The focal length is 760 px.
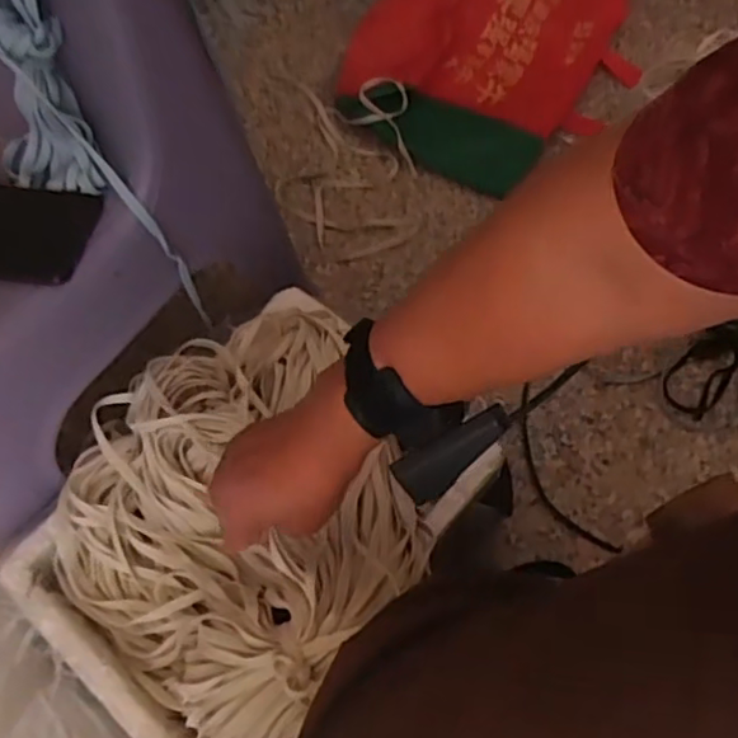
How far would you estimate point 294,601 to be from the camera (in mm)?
493

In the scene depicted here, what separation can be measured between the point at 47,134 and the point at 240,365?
233 mm

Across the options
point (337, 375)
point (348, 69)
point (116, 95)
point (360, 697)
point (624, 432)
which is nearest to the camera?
point (360, 697)

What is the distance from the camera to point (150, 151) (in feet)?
1.846

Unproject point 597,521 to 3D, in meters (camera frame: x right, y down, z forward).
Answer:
(0.226, 0.149, 0.749)

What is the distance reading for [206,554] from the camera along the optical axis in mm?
579

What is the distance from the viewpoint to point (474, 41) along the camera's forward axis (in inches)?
40.25

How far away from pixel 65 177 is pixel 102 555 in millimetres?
291

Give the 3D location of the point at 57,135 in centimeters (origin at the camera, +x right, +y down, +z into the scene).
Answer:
(-23.4, -17.7, 57.4)

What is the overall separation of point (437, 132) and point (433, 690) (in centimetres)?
72.4

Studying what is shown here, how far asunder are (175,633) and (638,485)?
45.4 centimetres

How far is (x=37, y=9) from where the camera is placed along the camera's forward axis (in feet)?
1.641

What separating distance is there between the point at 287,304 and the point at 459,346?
346mm

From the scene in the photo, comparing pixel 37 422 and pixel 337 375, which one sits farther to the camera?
pixel 37 422

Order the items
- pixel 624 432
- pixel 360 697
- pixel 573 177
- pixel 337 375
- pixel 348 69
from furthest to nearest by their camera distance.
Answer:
pixel 348 69, pixel 624 432, pixel 337 375, pixel 360 697, pixel 573 177

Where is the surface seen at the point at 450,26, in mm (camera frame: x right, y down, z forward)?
(113, -477, 1025)

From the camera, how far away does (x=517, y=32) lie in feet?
3.233

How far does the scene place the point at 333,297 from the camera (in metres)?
0.884

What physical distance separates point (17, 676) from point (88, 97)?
1.415 ft

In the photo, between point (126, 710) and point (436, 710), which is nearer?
point (436, 710)

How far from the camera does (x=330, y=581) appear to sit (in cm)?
50.8

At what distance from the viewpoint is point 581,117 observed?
0.934m

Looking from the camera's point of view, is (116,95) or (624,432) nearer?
(116,95)
